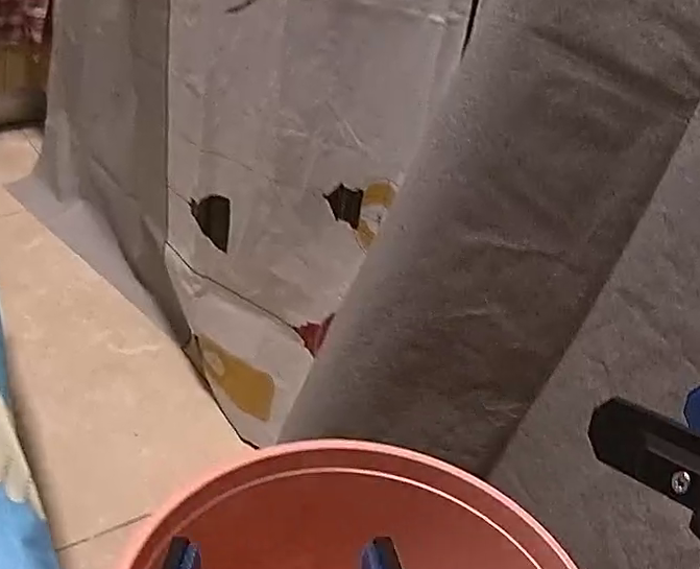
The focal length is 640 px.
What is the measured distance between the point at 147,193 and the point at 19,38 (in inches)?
21.72

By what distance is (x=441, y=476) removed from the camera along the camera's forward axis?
34.1 centimetres

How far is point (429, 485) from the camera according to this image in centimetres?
34.4

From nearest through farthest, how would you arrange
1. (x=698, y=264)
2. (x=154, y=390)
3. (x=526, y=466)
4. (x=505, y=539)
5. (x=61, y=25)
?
(x=698, y=264), (x=505, y=539), (x=526, y=466), (x=154, y=390), (x=61, y=25)

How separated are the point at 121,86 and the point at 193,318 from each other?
331mm

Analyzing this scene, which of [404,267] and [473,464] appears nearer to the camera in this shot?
[404,267]

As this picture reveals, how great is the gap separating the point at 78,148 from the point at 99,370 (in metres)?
0.407

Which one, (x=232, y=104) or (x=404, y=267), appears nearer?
(x=404, y=267)

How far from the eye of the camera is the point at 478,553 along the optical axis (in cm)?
33.9

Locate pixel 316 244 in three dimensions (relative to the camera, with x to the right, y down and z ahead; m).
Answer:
(-0.027, -0.033, 0.527)

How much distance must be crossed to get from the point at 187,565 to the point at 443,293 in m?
0.280

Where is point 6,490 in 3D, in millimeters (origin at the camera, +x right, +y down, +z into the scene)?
(-137, 79, 221)

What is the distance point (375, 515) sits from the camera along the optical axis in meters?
0.352

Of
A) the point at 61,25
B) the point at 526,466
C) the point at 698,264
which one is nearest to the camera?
the point at 698,264

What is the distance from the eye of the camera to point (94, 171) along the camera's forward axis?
34.90 inches

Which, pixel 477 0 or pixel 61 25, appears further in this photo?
pixel 61 25

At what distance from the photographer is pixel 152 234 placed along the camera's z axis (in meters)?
0.726

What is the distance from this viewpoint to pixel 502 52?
30.9 centimetres

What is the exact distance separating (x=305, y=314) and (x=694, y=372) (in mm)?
344

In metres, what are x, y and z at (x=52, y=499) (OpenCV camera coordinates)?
(-0.290, 0.204, 0.554)

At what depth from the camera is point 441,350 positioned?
0.382 m

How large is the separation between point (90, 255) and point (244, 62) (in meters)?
0.487

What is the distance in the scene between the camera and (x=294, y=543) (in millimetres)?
351
